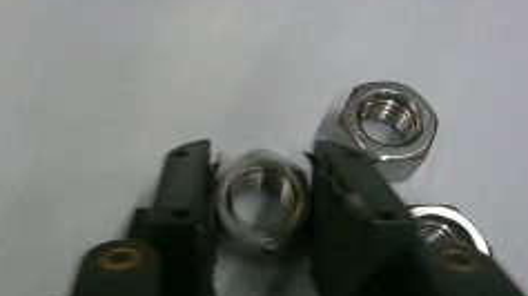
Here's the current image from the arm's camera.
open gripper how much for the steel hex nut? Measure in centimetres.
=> Width-wise, the steel hex nut comes in at 1.9 cm.
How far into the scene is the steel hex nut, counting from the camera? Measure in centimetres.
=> The range from the camera to the steel hex nut is 10.2 cm.
